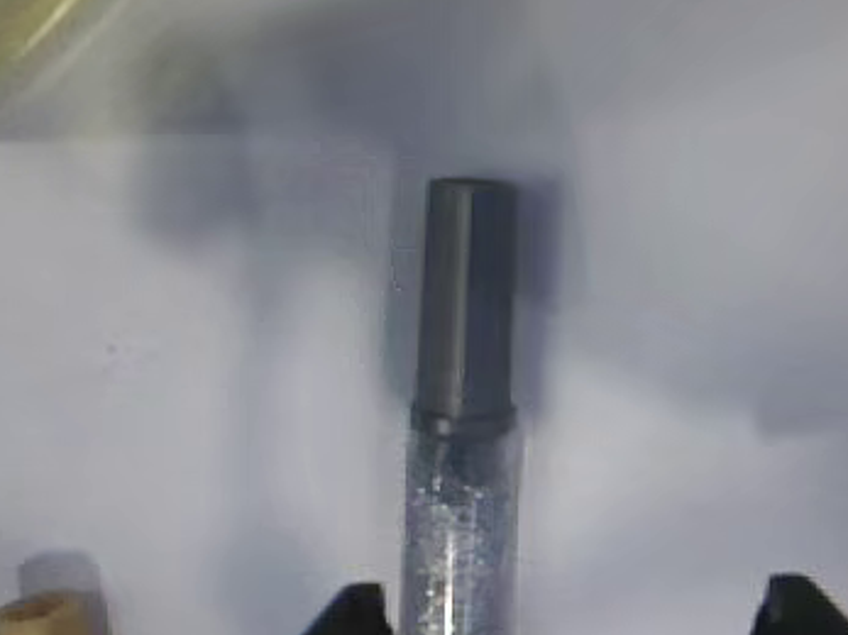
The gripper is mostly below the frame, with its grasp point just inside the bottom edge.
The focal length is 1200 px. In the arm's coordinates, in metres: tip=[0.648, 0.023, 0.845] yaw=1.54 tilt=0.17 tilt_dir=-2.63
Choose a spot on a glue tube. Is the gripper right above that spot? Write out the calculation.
Glue tube: at (455, 631)
Spot straight below the gripper: (588, 455)
Error right in the image ≈ -0.017 m
Error up in the image ≈ -0.023 m
Image right, in the arm's axes = (cos(yaw), sin(yaw)) = (cos(1.54), sin(1.54)) = (0.031, 1.000)
Image up, in the arm's axes = (-sin(yaw), cos(yaw)) = (-1.000, 0.031)
Move = error right × image right + error up × image up = -0.017 × (0.031, 1.000) + (-0.023) × (-1.000, 0.031) = (0.022, -0.018) m
Goal = tip + move = (0.648, 0.023) + (0.022, -0.018) = (0.670, 0.005) m
Distance to move = √(0.022² + (-0.018)²) = 0.028 m
Lined up (within 0.02 m)? 0.028 ≥ 0.02, so no
